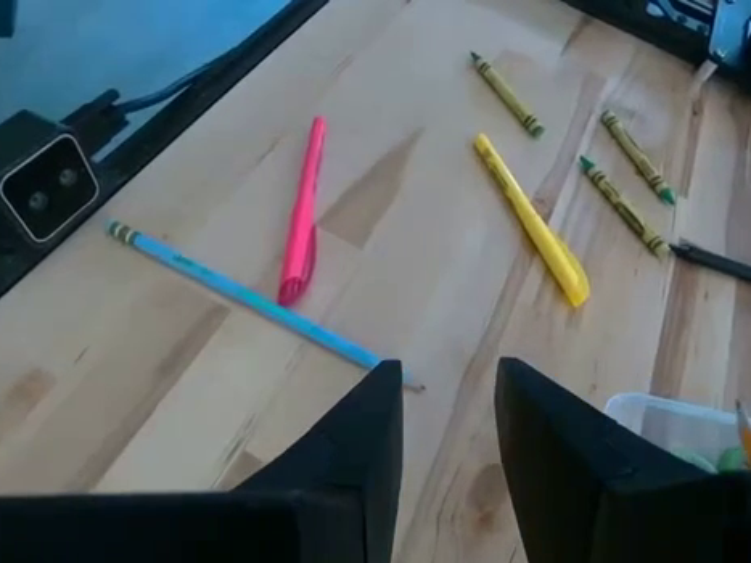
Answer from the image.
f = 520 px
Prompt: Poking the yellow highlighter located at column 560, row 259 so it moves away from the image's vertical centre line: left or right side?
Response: Left

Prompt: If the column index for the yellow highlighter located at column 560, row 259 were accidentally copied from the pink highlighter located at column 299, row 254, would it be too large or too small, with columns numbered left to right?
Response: Too small

